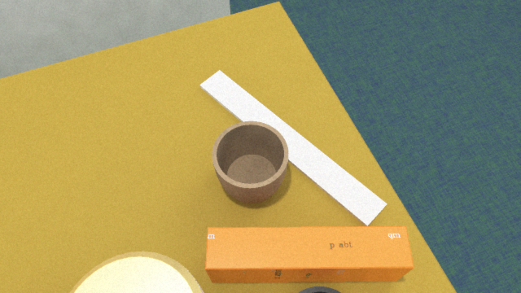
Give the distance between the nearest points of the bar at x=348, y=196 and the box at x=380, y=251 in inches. 0.5
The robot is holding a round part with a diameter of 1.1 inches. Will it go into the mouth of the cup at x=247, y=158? yep
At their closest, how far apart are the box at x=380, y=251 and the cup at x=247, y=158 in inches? 1.2
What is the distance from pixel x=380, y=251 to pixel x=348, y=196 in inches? 2.8
